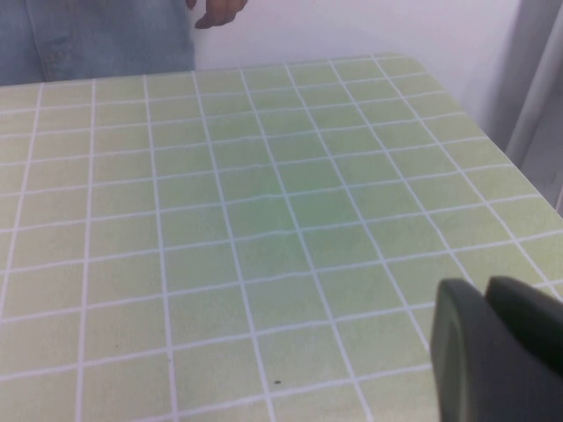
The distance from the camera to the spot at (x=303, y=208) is 49.8 centimeters.
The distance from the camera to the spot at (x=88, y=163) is 53.3 centimeters.
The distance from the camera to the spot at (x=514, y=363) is 8.0 centimeters.
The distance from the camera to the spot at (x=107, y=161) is 53.8 centimeters.
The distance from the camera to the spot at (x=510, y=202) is 52.8 centimeters.
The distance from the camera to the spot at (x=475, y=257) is 46.0 centimeters.
